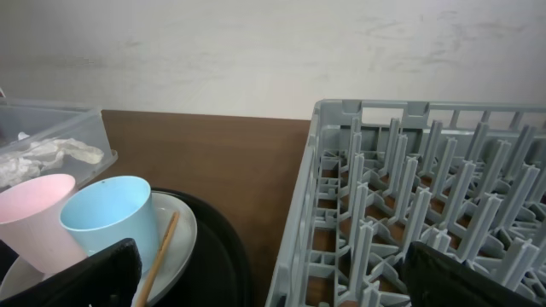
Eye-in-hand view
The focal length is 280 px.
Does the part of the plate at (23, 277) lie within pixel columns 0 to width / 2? yes
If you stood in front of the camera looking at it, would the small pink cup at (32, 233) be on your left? no
